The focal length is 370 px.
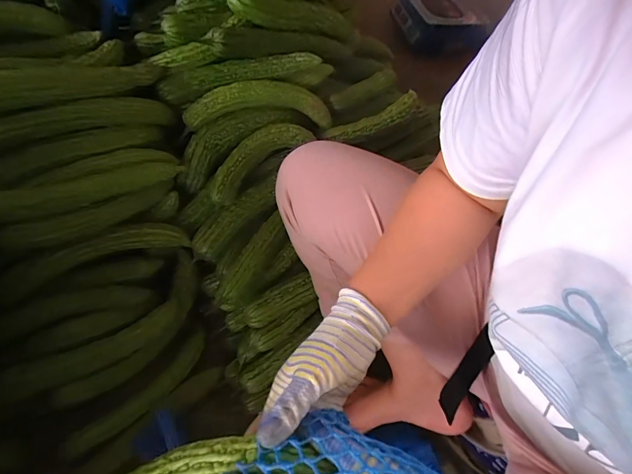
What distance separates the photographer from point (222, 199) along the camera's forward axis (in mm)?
577

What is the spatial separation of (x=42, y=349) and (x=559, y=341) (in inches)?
24.50

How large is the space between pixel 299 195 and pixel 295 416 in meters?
0.26

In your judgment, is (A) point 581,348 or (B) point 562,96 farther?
(A) point 581,348

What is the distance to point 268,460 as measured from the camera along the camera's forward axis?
0.27 meters

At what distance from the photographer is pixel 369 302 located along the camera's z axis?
12.82 inches

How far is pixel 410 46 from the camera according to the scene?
4.030ft

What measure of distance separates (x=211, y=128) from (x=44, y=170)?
0.786ft

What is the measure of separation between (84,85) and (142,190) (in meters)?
0.15

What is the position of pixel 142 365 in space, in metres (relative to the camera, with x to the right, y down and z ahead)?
(-0.271, 0.199, 0.575)

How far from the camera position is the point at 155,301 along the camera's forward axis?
60.7cm

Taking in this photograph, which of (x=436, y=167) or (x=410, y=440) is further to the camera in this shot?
(x=410, y=440)

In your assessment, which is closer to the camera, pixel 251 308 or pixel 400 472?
pixel 400 472

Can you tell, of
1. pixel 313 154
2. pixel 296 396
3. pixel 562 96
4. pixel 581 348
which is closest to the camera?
pixel 562 96

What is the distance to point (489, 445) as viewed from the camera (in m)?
0.50

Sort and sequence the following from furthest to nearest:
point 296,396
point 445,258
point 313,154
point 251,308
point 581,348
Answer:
point 251,308
point 313,154
point 445,258
point 296,396
point 581,348

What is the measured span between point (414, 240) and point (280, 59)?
0.42m

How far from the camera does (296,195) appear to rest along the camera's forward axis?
1.496ft

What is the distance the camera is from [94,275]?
56.0 centimetres

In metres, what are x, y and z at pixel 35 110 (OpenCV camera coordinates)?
(-0.360, -0.163, 0.475)

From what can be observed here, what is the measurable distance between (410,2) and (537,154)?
4.311ft

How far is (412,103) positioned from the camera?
0.67 m

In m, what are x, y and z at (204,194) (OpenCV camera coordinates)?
(-0.183, -0.070, 0.605)
